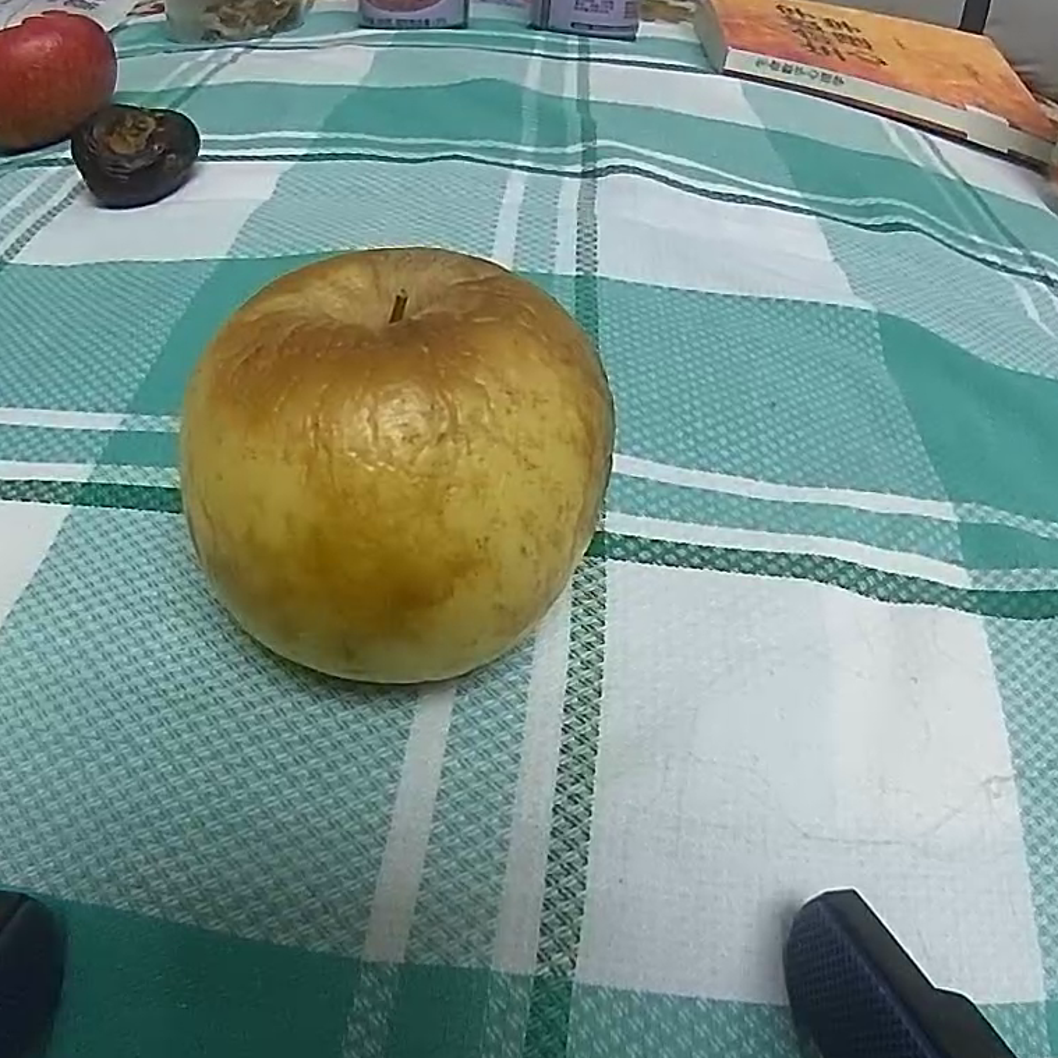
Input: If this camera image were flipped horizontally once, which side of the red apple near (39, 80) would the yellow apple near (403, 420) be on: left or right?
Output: left
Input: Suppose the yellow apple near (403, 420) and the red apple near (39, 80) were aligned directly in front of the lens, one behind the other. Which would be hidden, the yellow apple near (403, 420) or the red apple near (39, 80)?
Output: the red apple
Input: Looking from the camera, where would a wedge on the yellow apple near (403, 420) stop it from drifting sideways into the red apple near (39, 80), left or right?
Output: left
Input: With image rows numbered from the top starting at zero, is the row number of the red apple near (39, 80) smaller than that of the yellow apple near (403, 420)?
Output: yes
